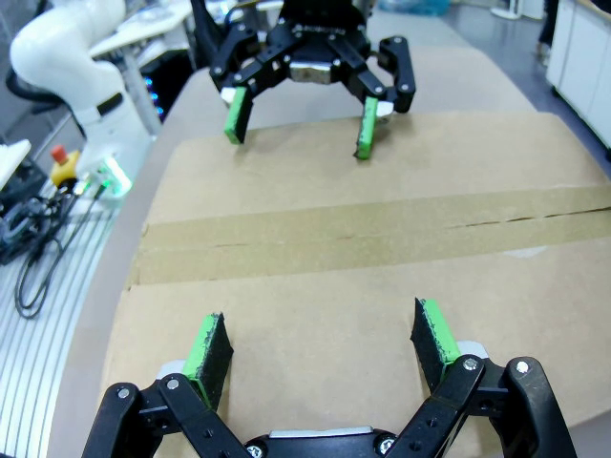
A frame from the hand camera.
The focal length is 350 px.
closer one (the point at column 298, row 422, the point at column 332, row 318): the point at column 298, row 422
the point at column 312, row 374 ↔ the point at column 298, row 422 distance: 22 mm
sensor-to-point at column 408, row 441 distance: 66 mm
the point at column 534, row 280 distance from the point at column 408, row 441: 126 mm
